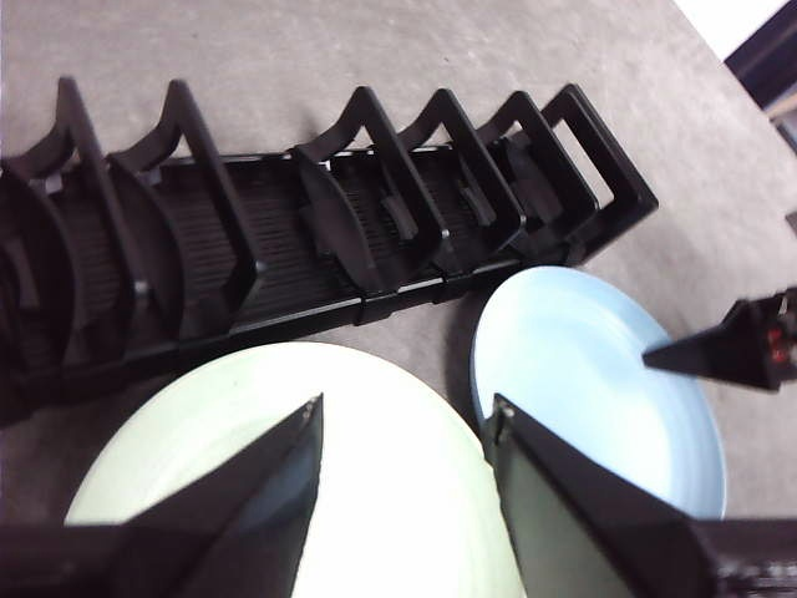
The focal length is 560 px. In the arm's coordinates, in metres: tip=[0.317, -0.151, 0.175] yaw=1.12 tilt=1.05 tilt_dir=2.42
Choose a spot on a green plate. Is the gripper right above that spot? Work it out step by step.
Green plate: pixel (374, 497)
Spot straight below the gripper: (249, 576)
Gap right in the image ≈ 0.056 m
Gap up in the image ≈ 0.040 m
Image right, in the arm's axes = (cos(yaw), sin(yaw)) = (cos(1.12), sin(1.12)) = (0.436, 0.900)
Image up, in the arm's axes = (-sin(yaw), cos(yaw)) = (-0.900, 0.436)
Move = gap right × image right + gap up × image up = 0.056 × (0.436, 0.900) + 0.040 × (-0.900, 0.436) = (-0.012, 0.068) m
Goal = tip + move = (0.317, -0.151) + (-0.012, 0.068) = (0.305, -0.083) m
Distance to move = √((-0.012)² + 0.068²) = 0.069 m
Lined up (within 0.02 m)? 0.069 ≥ 0.02, so no
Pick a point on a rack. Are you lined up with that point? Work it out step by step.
Rack: pixel (324, 238)
Spot straight below the gripper: (249, 576)
Gap right in the image ≈ 0.010 m
Gap up in the image ≈ 0.178 m
Image right, in the arm's axes = (cos(yaw), sin(yaw)) = (cos(1.12), sin(1.12)) = (0.436, 0.900)
Image up, in the arm's axes = (-sin(yaw), cos(yaw)) = (-0.900, 0.436)
Move = gap right × image right + gap up × image up = 0.010 × (0.436, 0.900) + 0.178 × (-0.900, 0.436) = (-0.156, 0.087) m
Goal = tip + move = (0.317, -0.151) + (-0.156, 0.087) = (0.161, -0.064) m
Distance to move = √((-0.156)² + 0.087²) = 0.179 m
Lined up (within 0.02 m)? 0.179 ≥ 0.02, so no
